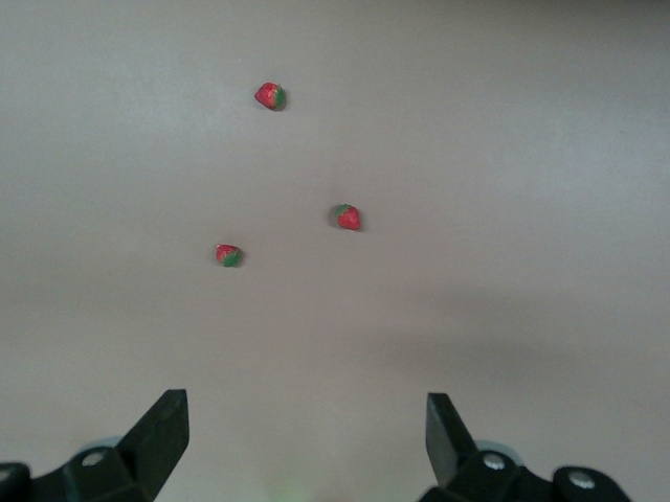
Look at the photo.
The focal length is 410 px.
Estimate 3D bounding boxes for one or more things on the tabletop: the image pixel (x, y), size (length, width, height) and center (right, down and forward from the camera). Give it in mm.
- red strawberry: [271, 95], [35, 31, 23], [-82, -205, 537] mm
- red strawberry: [348, 215], [33, 32, 22], [18, -48, 567] mm
- red strawberry: [227, 255], [33, 30, 18], [-153, 5, 580] mm

